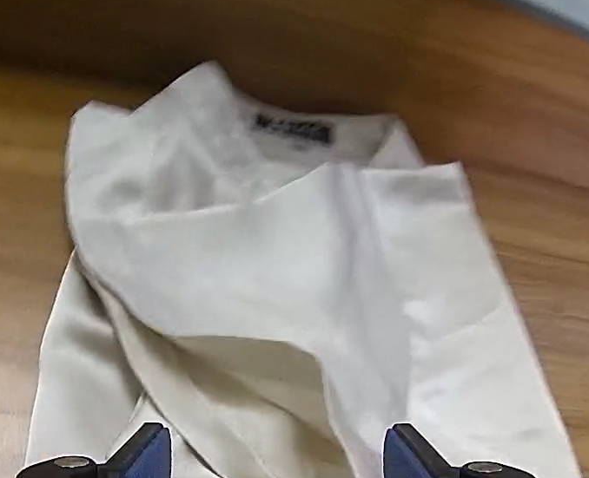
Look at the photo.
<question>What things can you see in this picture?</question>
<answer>A white garment with a dark label lies on a brown wood-grain surface, with two dark gripper fingertips at the bottom edge.</answer>
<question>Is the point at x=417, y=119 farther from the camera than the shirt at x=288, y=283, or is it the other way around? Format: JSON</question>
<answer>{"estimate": "point at x=417, y=119"}</answer>
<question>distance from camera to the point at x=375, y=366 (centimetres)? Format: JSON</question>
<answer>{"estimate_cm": 29.0}</answer>
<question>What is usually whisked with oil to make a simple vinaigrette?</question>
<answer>Vinegar</answer>
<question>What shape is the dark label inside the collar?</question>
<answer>Roughly rectangular</answer>
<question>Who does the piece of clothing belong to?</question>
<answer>Can't tell from the photo</answer>
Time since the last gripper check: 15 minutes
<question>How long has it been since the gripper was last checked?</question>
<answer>It has been 15 minutes since the last gripper check.</answer>
